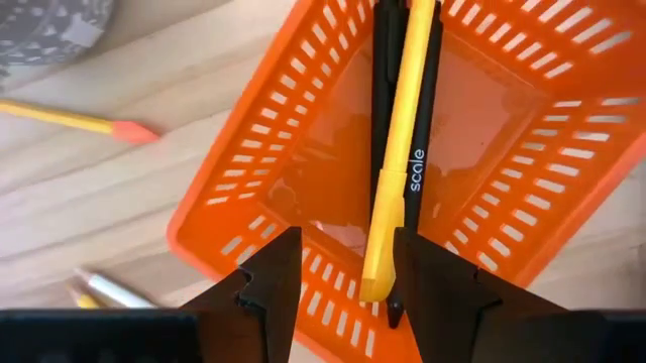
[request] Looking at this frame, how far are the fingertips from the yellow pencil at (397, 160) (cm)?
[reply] about 4.2 centimeters
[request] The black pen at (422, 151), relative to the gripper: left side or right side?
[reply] right
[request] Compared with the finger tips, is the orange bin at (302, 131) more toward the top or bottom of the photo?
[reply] top
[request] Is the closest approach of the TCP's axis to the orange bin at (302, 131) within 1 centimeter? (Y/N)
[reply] N
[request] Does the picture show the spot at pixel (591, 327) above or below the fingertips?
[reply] below
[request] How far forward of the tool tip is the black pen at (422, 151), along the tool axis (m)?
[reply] about 0.038 meters
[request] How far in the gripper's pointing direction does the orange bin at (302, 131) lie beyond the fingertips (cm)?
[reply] about 6.3 centimeters
